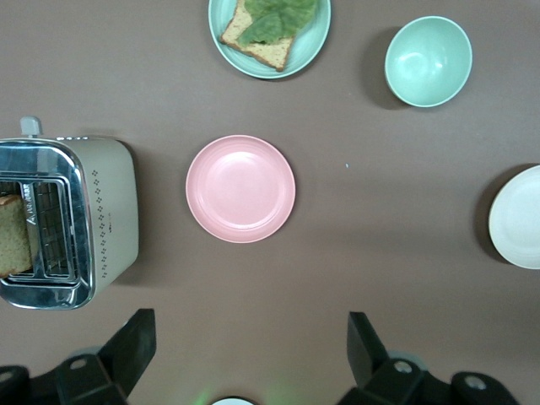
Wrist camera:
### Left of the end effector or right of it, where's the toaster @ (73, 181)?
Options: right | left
left

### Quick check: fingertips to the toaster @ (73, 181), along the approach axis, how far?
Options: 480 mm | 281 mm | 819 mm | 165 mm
281 mm

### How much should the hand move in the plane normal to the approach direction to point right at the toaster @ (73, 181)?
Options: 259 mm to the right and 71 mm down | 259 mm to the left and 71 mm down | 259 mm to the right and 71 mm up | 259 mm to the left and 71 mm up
259 mm to the left and 71 mm up

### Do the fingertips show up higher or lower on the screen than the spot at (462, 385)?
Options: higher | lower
higher

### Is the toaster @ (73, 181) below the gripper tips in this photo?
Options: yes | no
no

